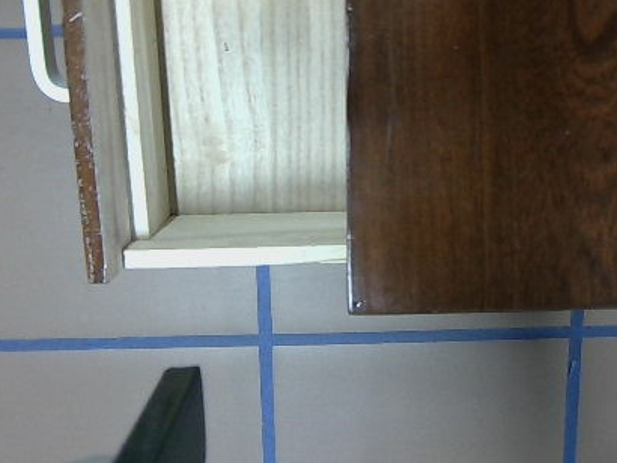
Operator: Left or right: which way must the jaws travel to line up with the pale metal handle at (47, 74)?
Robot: left
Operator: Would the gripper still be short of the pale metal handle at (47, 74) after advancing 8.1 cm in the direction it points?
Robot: yes
